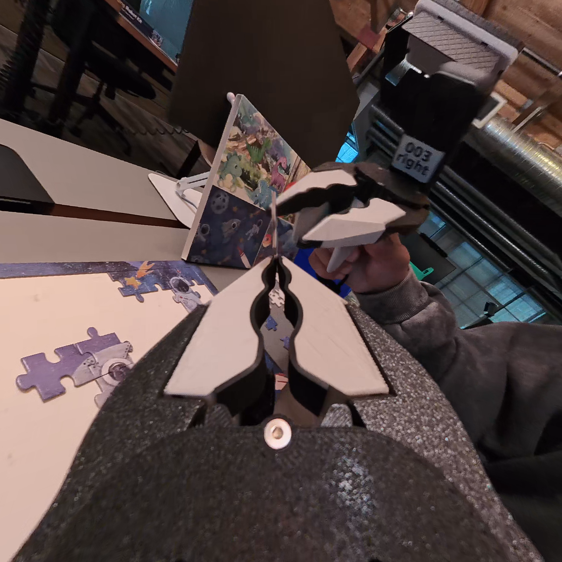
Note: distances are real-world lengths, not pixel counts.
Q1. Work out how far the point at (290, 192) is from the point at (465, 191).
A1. 540 cm

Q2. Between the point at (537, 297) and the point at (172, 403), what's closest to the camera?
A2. The point at (172, 403)

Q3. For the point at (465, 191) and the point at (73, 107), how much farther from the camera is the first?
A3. 232 cm

